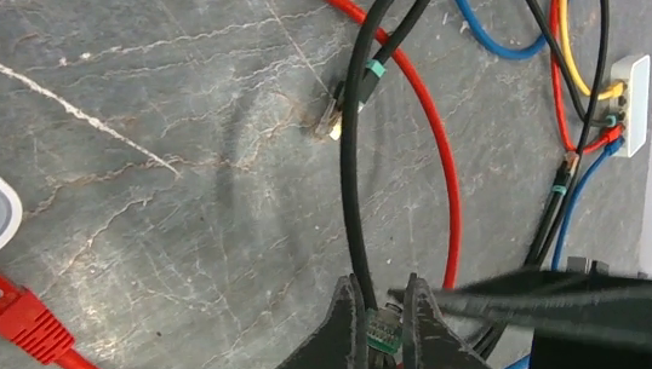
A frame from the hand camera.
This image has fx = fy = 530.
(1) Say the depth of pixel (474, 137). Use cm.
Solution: 35.1cm
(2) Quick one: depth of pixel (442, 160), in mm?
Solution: 313mm
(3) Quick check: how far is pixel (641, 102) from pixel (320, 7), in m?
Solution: 0.472m
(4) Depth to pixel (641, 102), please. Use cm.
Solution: 55.6cm
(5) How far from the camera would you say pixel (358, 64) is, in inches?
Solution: 9.5in
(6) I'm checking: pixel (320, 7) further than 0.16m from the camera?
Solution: yes
